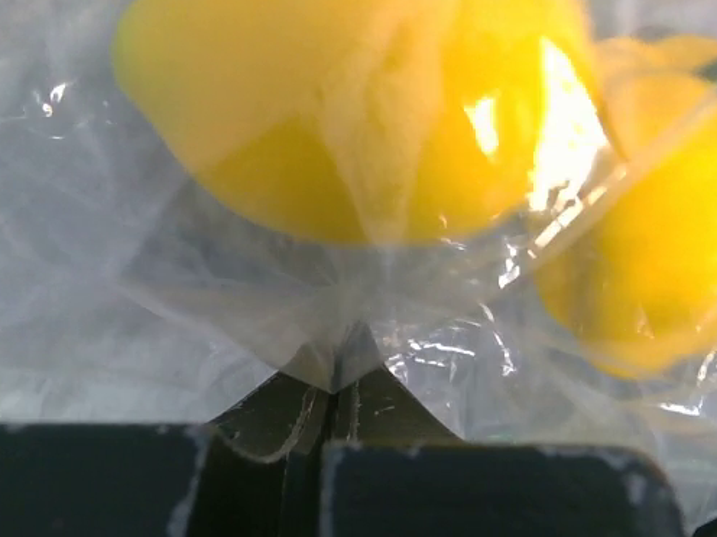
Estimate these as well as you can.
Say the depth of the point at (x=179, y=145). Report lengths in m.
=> 0.124 meters.
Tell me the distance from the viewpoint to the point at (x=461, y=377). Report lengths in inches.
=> 7.6 inches.
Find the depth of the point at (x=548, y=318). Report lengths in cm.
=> 17.0 centimeters.
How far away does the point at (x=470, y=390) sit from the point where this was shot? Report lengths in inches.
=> 7.7 inches.
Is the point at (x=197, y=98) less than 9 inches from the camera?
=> Yep.
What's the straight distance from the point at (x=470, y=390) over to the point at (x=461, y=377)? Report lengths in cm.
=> 0.7 centimeters.
